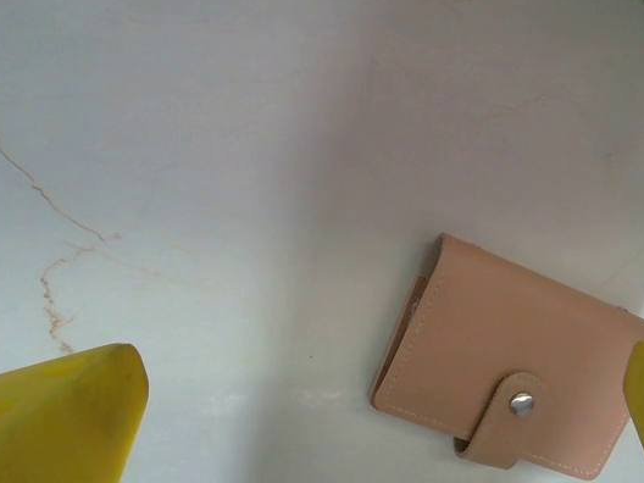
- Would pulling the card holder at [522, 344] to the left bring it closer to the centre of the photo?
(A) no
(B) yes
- (B) yes
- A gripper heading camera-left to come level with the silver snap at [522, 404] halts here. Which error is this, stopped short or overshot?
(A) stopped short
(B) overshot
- (B) overshot
